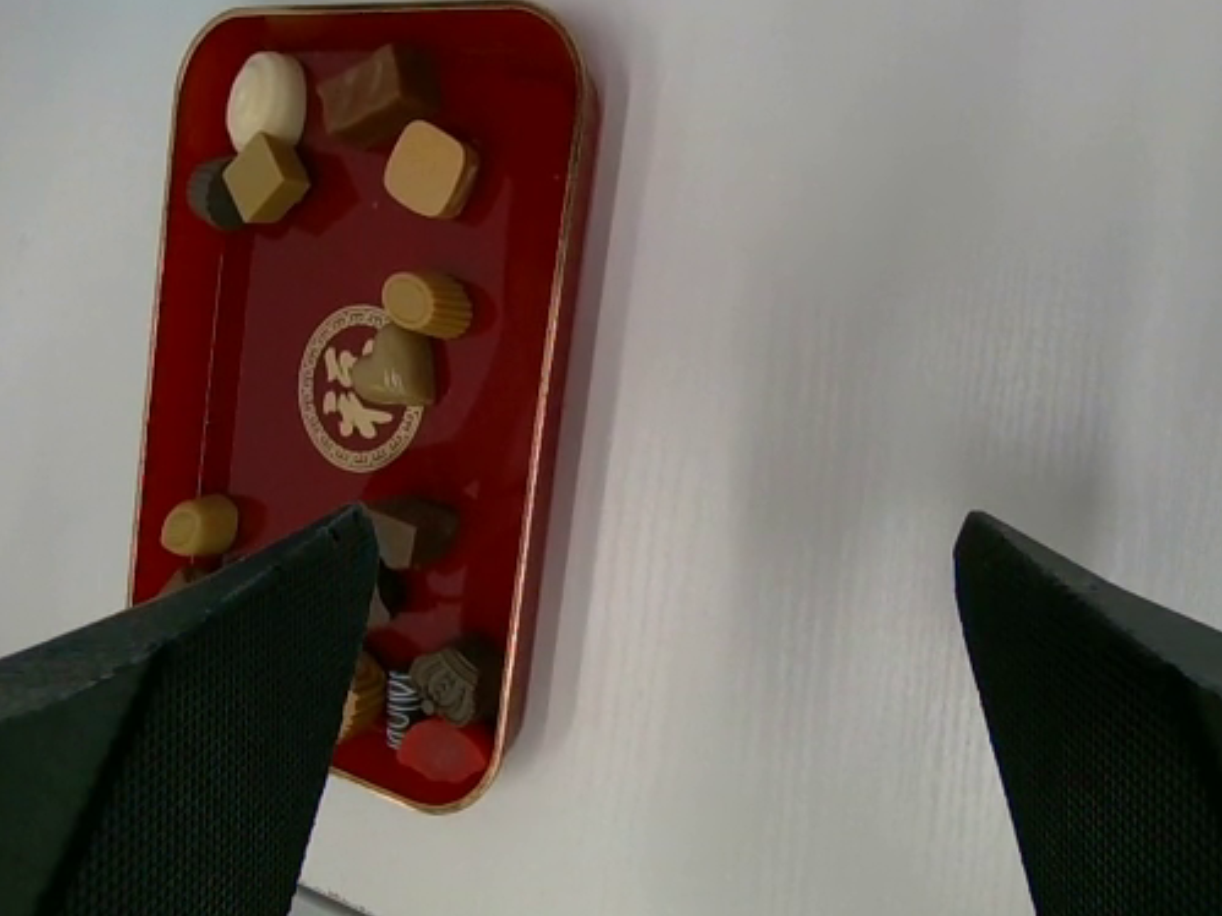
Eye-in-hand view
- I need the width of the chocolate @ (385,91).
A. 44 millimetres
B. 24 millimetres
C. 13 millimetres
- B.
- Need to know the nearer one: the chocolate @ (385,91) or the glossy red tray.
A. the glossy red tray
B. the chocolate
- B.
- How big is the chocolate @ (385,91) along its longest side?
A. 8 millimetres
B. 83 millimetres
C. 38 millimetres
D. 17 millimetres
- C.
